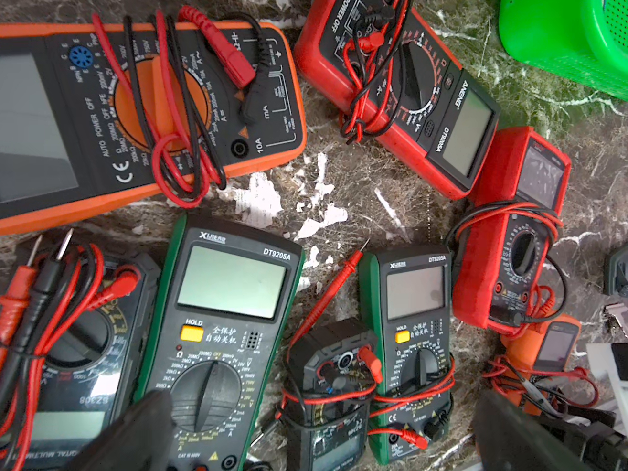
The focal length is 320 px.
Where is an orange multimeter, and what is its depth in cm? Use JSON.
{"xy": [20, 115], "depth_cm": 13.9}
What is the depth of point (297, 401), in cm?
20.9
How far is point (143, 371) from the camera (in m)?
0.187
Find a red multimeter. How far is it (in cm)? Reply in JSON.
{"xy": [437, 137], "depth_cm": 25.3}
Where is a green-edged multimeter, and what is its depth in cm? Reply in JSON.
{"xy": [230, 272], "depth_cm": 20.2}
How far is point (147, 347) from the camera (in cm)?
18.9
